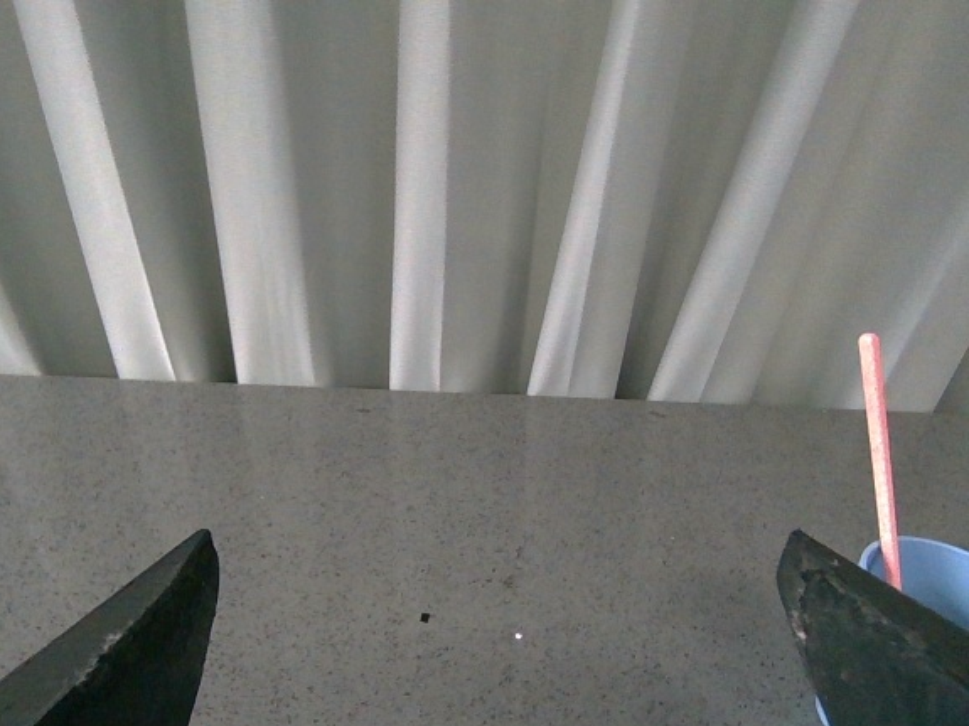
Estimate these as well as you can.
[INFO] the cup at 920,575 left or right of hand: Right
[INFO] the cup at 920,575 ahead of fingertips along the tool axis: 0.185 meters
